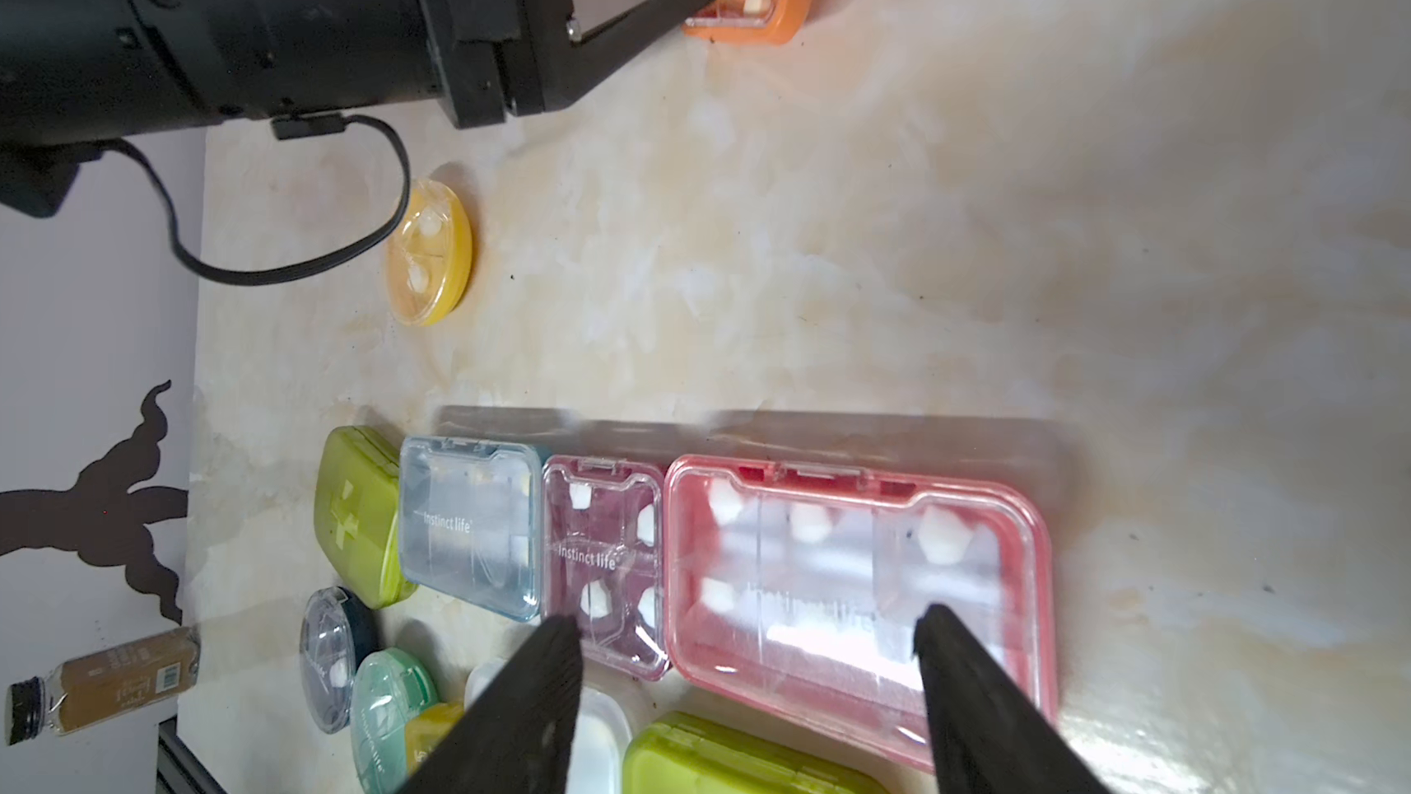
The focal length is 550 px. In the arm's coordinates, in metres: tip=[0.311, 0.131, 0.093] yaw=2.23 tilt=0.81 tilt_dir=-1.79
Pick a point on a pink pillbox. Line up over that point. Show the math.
Pink pillbox: pixel (856, 588)
Spot straight below the gripper: (895, 562)
Gap right in the picture ≈ -0.012 m
Gap up in the picture ≈ -0.009 m
Picture right, in the arm's axes = (cos(yaw), sin(yaw)) = (cos(2.23), sin(2.23)) = (-0.612, 0.790)
Picture up, in the arm's axes = (-sin(yaw), cos(yaw)) = (-0.790, -0.612)
Move = gap right × picture right + gap up × picture up = -0.012 × (-0.612, 0.790) + (-0.009) × (-0.790, -0.612) = (0.014, -0.004) m
New position = tip + move = (0.311, 0.131) + (0.014, -0.004) = (0.325, 0.127) m
Length of the move = √(0.014² + (-0.004)²) = 0.015 m
Already lined up (within 0.02 m)? 0.015 < 0.02, so yes
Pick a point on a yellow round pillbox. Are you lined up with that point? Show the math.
Yellow round pillbox: pixel (430, 254)
Spot straight below the gripper: (895, 562)
Gap right in the picture ≈ -0.257 m
Gap up in the picture ≈ 0.117 m
Picture right, in the arm's axes = (cos(yaw), sin(yaw)) = (cos(2.23), sin(2.23)) = (-0.612, 0.790)
Picture up, in the arm's axes = (-sin(yaw), cos(yaw)) = (-0.790, -0.612)
Move = gap right × picture right + gap up × picture up = -0.257 × (-0.612, 0.790) + 0.117 × (-0.790, -0.612) = (0.065, -0.275) m
New position = tip + move = (0.311, 0.131) + (0.065, -0.275) = (0.376, -0.144) m
Length of the move = √(0.065² + (-0.275)²) = 0.283 m
Lined up (within 0.02 m)? 0.283 ≥ 0.02, so no
